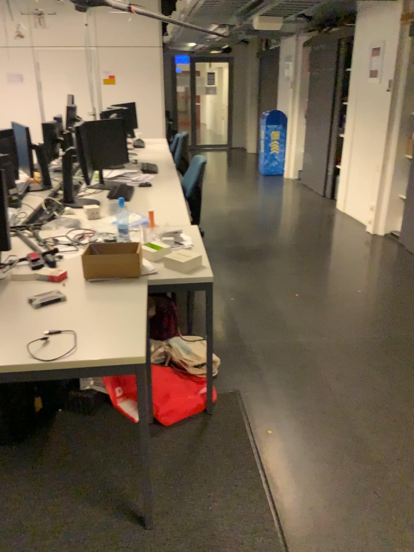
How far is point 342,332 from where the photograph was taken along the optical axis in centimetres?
297

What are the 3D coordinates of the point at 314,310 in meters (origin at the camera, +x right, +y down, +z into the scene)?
(0.77, 0.29, 3.26)

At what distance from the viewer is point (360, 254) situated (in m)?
4.32

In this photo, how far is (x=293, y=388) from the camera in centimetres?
243

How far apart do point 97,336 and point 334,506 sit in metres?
1.10

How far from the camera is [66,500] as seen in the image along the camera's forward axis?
5.80ft

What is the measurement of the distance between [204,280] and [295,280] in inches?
76.1

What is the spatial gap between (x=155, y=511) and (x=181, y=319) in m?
1.50

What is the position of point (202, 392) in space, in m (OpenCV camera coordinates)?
(-0.02, 0.60, 2.25)

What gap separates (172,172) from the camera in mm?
4277

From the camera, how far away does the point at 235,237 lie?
4.79 meters

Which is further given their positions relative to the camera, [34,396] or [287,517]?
[34,396]

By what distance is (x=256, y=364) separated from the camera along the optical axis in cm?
264

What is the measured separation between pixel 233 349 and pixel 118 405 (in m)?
0.84

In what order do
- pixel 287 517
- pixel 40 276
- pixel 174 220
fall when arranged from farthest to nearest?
pixel 174 220 → pixel 40 276 → pixel 287 517

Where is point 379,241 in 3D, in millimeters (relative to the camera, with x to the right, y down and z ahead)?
(1743, -286, 4641)

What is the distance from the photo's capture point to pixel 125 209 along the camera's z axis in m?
2.90

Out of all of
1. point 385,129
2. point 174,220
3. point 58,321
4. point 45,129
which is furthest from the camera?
point 385,129

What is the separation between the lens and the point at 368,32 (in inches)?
176

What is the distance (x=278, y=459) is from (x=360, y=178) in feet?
12.3

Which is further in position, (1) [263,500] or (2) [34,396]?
(2) [34,396]

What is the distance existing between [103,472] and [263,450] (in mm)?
679

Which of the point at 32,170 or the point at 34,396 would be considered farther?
the point at 32,170
